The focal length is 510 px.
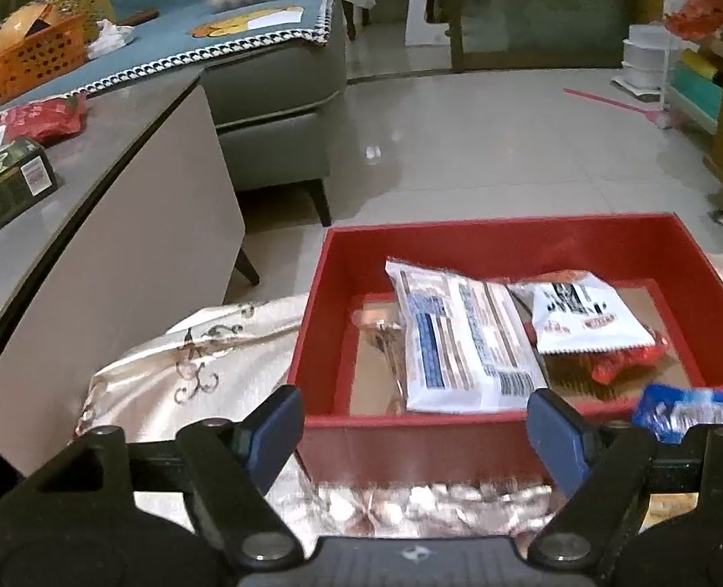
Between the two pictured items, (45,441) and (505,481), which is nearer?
(505,481)

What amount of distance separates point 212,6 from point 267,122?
1.588ft

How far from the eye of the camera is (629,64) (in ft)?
4.314

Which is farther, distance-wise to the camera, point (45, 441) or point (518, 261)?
point (518, 261)

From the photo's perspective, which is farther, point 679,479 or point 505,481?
point 505,481

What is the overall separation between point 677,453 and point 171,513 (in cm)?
28.4

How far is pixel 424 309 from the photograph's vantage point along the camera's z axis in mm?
326

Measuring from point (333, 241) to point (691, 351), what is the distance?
277mm

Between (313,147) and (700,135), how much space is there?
3.399 feet

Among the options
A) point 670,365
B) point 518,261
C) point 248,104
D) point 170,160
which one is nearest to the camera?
point 670,365

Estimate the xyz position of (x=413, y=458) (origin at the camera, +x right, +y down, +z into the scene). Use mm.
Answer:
(26, 87, 254)

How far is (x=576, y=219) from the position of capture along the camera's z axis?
1.145 feet

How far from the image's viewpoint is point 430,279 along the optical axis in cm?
35.4

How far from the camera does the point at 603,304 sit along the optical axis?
300mm

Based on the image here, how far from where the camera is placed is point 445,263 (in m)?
0.382

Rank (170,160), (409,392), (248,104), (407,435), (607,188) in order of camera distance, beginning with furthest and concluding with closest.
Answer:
(607,188), (248,104), (170,160), (409,392), (407,435)

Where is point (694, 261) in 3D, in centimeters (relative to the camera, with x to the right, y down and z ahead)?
(23.4, -2.2, 30.1)

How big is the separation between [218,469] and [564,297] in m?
0.285

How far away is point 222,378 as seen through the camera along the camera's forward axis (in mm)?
366

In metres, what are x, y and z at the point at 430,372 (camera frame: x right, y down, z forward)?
(0.039, 0.045, 0.283)

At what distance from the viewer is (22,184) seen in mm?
366

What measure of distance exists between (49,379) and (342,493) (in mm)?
227

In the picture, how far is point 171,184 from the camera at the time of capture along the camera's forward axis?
0.553m
